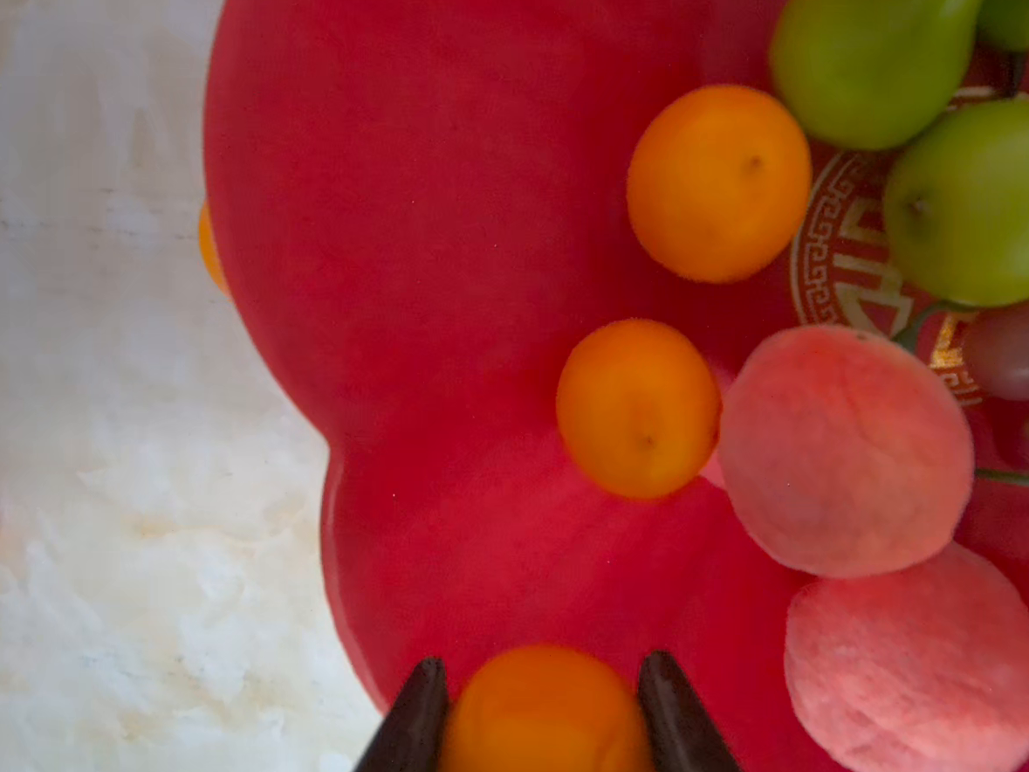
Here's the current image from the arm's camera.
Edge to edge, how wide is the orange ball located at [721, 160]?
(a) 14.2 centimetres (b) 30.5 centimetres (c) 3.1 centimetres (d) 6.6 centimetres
c
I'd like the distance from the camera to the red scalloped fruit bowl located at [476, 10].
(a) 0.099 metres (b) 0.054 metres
a
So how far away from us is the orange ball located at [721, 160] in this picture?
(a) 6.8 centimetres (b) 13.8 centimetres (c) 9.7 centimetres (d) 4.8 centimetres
c
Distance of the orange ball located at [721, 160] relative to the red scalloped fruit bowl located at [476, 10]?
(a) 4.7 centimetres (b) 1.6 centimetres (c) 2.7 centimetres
a
